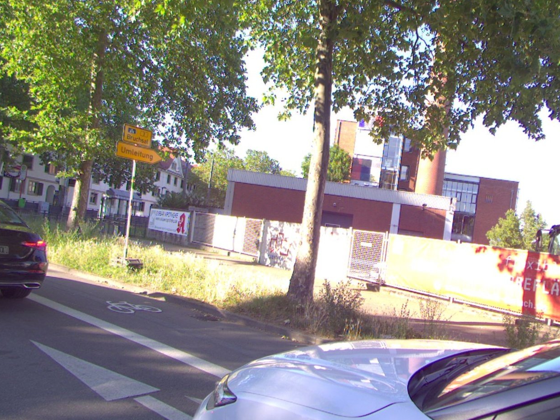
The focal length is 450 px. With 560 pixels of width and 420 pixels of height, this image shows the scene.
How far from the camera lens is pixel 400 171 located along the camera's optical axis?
61791 millimetres

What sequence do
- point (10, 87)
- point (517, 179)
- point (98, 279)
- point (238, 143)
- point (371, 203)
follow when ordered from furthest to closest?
1. point (517, 179)
2. point (10, 87)
3. point (371, 203)
4. point (238, 143)
5. point (98, 279)

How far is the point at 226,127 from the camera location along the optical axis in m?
21.0

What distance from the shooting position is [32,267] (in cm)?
649

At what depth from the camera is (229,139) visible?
18.9 meters

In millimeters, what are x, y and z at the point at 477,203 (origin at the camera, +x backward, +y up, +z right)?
(-59511, 999, 27578)

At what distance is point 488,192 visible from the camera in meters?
59.3

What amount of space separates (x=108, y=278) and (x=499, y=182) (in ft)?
196

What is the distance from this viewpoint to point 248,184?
30.5 m

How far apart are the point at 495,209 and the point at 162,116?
5204cm

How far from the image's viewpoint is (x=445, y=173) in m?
60.7

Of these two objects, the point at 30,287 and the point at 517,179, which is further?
the point at 517,179

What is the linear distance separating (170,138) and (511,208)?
5203 centimetres

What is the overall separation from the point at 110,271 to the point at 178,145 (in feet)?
35.0

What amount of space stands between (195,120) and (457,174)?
51324mm

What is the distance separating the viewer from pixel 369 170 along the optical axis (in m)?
53.8

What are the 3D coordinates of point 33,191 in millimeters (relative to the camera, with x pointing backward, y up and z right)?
(-61664, 2091, -30866)

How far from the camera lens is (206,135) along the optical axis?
20363 mm

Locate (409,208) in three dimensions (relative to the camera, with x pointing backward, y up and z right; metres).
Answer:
(-28.58, 0.15, 8.55)

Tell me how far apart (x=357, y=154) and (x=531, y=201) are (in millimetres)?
21589

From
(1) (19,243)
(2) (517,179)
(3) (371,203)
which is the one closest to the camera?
(1) (19,243)

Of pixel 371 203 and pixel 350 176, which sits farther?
pixel 350 176

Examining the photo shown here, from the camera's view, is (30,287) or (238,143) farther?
(238,143)
